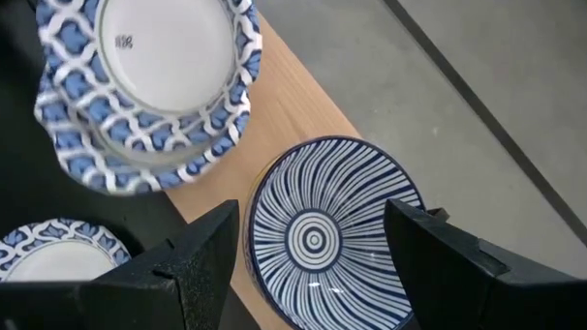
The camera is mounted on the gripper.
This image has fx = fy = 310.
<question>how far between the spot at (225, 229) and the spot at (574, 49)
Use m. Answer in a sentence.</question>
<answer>A straight line from the spot at (225, 229) to the spot at (574, 49) would be 2.43 m long.</answer>
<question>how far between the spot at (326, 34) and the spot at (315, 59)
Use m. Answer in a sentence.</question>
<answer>A straight line from the spot at (326, 34) to the spot at (315, 59) would be 0.16 m long.</answer>
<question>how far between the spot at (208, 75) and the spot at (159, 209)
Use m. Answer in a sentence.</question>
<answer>A straight line from the spot at (208, 75) to the spot at (159, 209) would be 0.22 m long.</answer>
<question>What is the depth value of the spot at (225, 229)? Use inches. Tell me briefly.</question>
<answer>The spot at (225, 229) is at a depth of 3 in.</answer>
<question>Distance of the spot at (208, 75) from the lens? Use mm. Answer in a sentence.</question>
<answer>The range from the camera to the spot at (208, 75) is 324 mm.</answer>
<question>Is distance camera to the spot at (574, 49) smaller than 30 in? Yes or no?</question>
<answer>No</answer>
